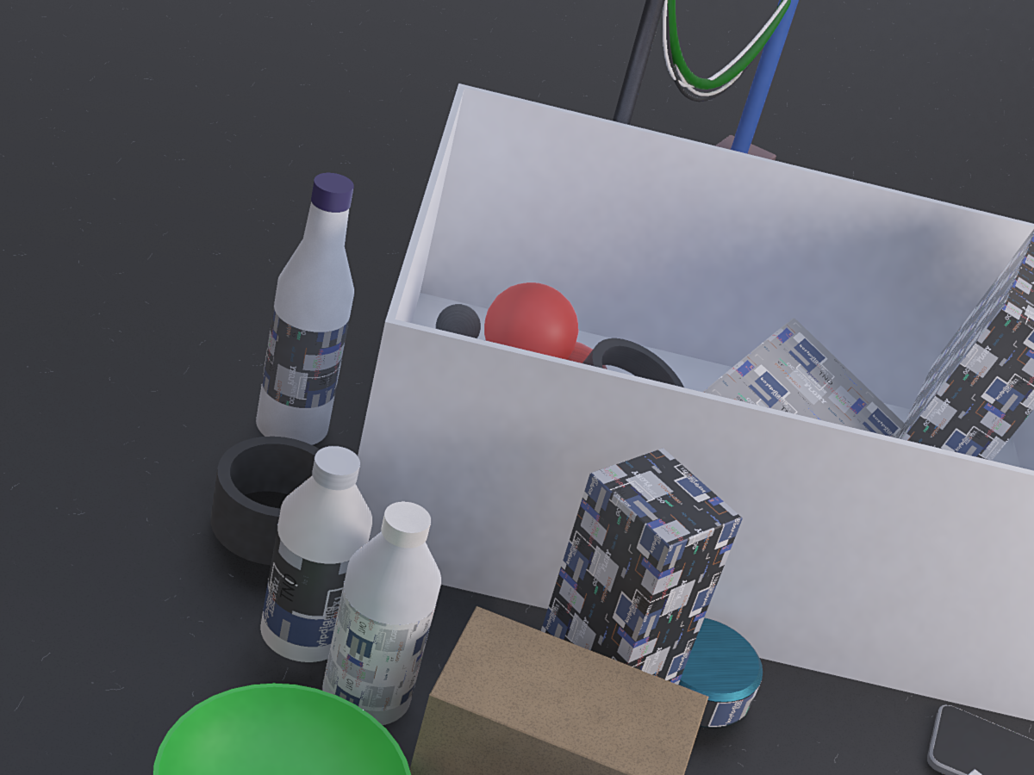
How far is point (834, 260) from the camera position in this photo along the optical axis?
4.898ft

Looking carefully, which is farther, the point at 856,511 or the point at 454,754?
the point at 856,511

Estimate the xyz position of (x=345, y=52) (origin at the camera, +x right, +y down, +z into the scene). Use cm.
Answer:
(-20.6, -40.3, 195.9)

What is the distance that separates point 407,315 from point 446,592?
25.5 cm

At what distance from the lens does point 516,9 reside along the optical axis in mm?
2180

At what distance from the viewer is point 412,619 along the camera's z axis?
1054 millimetres

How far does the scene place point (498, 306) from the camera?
52.04 inches

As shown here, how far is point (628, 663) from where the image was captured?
1.081m

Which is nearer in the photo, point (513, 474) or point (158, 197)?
point (513, 474)

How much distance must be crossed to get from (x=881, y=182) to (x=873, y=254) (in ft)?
1.752

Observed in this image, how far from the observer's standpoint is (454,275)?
1540 mm

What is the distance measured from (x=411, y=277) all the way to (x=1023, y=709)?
0.573m

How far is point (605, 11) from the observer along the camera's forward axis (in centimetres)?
224.3

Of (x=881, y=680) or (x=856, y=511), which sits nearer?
(x=856, y=511)

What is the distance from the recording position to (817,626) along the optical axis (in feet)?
4.011

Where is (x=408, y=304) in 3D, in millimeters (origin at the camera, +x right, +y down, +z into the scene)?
(-87, -67, 1317)

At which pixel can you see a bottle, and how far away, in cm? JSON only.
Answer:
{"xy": [385, 616], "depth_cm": 104.6}

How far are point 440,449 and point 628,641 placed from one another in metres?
0.199
